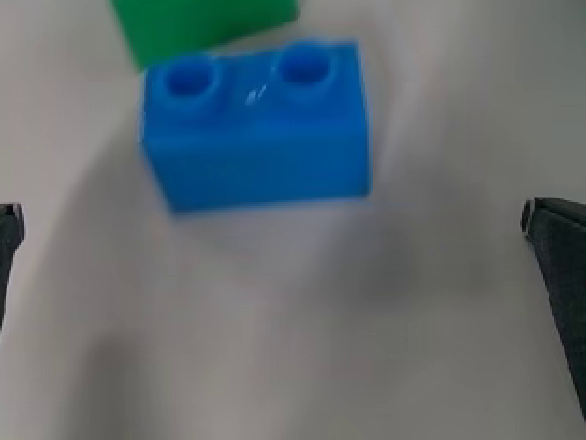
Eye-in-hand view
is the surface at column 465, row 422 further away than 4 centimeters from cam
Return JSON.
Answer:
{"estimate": true}
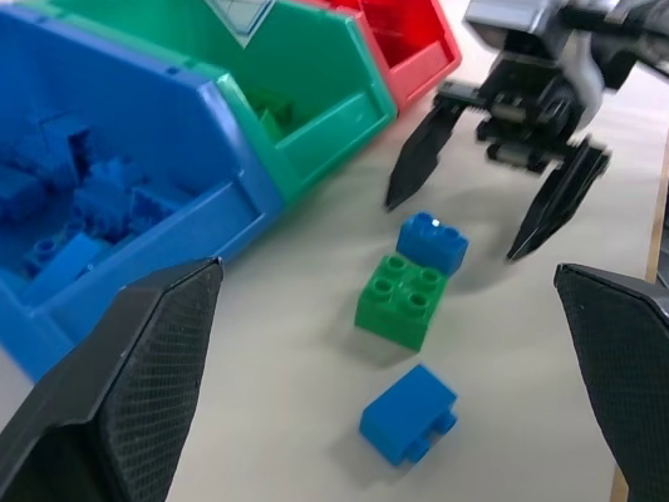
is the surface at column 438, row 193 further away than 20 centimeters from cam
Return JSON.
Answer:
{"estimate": true}
